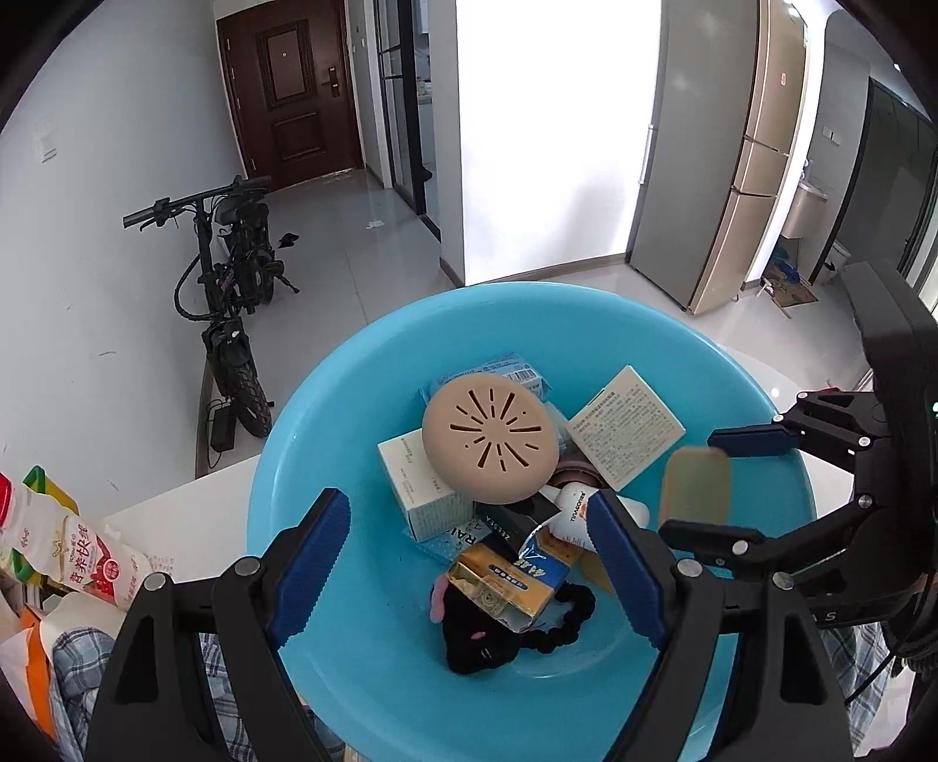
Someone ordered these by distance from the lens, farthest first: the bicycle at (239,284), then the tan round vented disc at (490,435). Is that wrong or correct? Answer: correct
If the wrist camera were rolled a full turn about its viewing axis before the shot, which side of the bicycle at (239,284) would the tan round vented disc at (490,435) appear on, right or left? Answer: right
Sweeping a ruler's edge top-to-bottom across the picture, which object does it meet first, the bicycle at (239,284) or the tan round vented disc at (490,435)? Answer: the bicycle
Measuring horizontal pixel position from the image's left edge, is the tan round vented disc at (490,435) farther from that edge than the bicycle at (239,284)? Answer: yes
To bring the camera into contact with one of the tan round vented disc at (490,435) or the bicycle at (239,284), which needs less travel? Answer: the tan round vented disc
